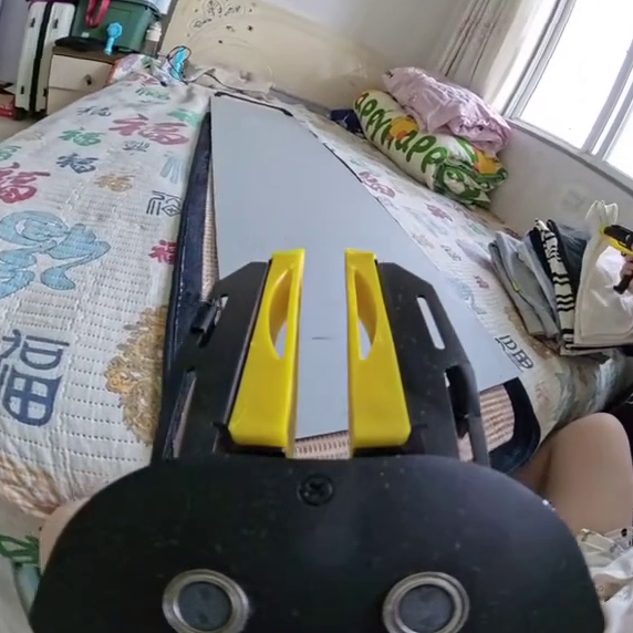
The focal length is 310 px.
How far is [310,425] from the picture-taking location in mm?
335

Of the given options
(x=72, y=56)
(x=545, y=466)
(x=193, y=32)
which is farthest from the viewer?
(x=193, y=32)

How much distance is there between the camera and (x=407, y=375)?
7.8 cm

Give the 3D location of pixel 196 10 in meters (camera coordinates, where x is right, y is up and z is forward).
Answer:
(-0.955, 2.213, 1.458)

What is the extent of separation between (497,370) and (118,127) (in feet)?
3.740

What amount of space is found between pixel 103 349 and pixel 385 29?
3.111 m

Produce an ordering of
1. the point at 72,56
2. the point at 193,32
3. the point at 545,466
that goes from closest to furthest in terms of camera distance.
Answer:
the point at 545,466 < the point at 72,56 < the point at 193,32

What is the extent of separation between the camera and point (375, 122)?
1.870 meters

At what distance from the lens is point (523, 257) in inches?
35.66

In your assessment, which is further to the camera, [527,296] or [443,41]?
[443,41]

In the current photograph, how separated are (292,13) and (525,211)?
2.342m

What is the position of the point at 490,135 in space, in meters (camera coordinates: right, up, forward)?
(1.133, 1.102, 1.561)

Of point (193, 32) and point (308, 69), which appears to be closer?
point (193, 32)

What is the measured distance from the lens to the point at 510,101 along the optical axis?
5.910 feet

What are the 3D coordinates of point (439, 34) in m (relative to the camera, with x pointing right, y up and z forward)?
(1.193, 2.579, 1.967)

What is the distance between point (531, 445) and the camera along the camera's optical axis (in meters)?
0.465

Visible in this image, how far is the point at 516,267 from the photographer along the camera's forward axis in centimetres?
90.3

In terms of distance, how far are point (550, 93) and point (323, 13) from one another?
6.549 ft

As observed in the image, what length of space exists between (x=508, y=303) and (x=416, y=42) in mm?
2769

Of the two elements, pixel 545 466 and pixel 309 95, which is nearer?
pixel 545 466

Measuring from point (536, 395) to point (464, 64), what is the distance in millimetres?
2680

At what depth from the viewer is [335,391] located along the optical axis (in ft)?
1.243

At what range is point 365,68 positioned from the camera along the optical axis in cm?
213.2
